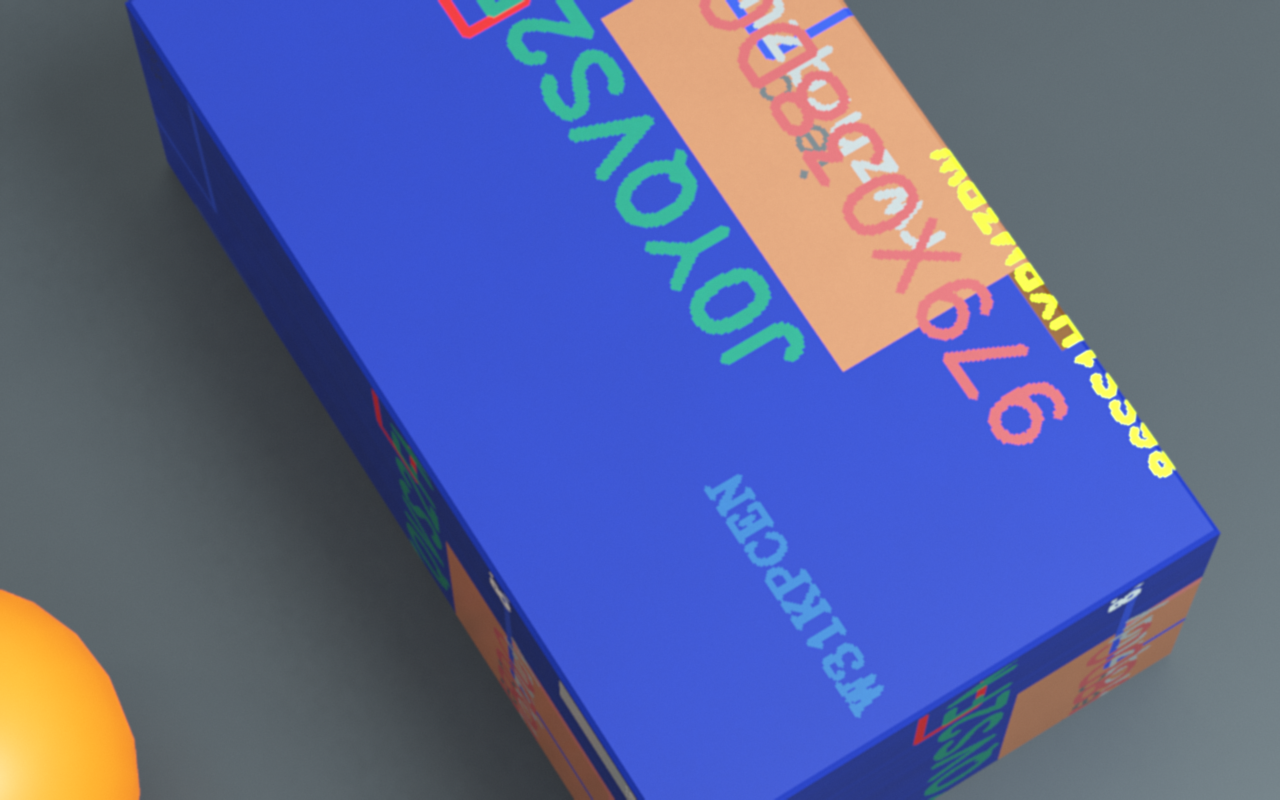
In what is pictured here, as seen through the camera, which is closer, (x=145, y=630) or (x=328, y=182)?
(x=328, y=182)

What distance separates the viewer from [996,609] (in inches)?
23.41

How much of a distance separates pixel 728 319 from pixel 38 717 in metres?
0.12

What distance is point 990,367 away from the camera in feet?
1.99

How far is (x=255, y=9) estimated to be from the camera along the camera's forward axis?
2.057 feet

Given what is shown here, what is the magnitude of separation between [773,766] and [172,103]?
0.14 meters

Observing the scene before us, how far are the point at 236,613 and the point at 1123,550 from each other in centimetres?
14.7

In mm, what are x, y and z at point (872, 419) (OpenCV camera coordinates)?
(34, 3, 604)

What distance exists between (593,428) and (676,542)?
21 mm

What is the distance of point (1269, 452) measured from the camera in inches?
26.31

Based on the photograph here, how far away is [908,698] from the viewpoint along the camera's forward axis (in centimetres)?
59.0

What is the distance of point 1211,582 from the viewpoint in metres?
0.66

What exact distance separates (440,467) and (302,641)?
0.220 ft

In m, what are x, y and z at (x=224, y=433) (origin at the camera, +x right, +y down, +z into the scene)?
(-0.067, 0.005, 0.669)

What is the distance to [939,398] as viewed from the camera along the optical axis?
606mm

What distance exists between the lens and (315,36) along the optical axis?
62.6 centimetres

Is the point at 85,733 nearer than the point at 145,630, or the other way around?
the point at 85,733

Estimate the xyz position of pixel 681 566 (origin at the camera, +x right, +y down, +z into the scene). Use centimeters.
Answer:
(0.6, 2.4, 59.7)

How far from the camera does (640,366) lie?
60.7cm

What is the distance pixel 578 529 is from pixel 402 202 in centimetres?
5.7
